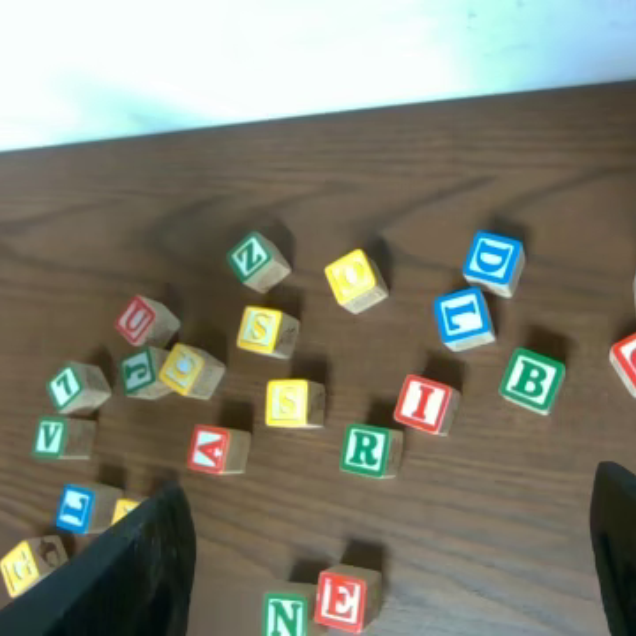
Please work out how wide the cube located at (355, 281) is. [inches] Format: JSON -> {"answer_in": 1.3}
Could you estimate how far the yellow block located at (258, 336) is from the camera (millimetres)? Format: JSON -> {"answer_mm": 401}
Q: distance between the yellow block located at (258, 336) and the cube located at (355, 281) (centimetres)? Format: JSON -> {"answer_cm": 7.9}
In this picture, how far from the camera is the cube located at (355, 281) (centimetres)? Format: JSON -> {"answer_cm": 38.6}
